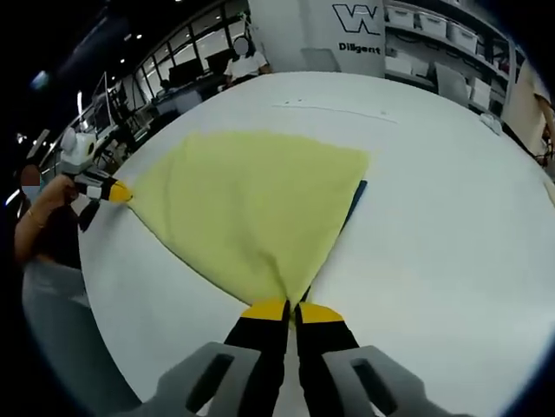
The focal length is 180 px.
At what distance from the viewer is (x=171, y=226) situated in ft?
0.612

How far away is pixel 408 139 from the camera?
0.244 meters

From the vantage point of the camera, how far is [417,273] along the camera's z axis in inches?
4.86

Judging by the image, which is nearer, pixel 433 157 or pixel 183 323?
pixel 183 323

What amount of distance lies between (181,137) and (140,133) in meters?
4.062

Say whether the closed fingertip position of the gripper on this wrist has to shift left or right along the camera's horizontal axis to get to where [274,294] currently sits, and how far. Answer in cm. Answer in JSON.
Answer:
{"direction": "left", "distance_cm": 2.1}

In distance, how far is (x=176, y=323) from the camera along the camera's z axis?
124 millimetres

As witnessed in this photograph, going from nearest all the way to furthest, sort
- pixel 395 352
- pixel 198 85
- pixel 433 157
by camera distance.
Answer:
pixel 395 352
pixel 433 157
pixel 198 85

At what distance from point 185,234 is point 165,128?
1.976 feet

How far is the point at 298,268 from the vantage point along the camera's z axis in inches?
5.27

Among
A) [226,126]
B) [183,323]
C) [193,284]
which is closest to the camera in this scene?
[183,323]

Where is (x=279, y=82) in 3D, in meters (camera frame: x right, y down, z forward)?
(-0.032, -0.565, 0.610)

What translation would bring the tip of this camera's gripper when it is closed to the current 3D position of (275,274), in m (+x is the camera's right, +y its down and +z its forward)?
(-0.020, -0.012, 0.007)

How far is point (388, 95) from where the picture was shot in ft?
1.327

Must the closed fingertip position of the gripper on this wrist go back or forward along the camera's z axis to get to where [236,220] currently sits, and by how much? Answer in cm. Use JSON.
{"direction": "forward", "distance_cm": 4.6}

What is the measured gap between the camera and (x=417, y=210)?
0.160 meters

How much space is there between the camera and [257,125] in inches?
12.91

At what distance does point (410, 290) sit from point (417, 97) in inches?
26.47

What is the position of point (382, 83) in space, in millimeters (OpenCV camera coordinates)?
(392, -549, 524)

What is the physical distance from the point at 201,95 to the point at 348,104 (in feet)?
6.412

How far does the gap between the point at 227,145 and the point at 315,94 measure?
32.5 cm

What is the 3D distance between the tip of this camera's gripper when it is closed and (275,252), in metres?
0.039

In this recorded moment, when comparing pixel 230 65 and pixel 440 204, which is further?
pixel 230 65

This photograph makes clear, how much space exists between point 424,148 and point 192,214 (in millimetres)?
357

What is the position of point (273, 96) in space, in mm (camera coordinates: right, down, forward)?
(-41, -358, 457)

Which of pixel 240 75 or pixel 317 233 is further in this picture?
pixel 240 75

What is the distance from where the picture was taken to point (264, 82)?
2.104 ft
